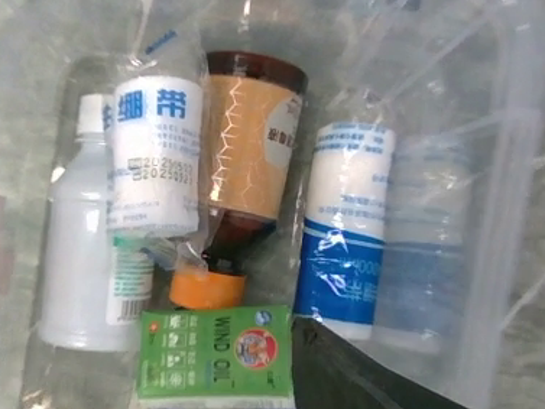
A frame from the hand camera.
please estimate depth for the brown bottle at <250, 151>
Give it in centimetres.
Answer: 23.6 cm
Is the white bottle at <81, 268> nearer than 10 cm to the camera or not? Yes or no?
Answer: no
Based on this photo, what's the distance between the green sachet at <213, 351> and the blue-and-white container at <346, 230>? Give it in centimetres.
Answer: 6.8 cm
In this picture, how far from the camera is the blue-and-white container at <346, 230>? Give it in centimetres.
Answer: 24.4 cm
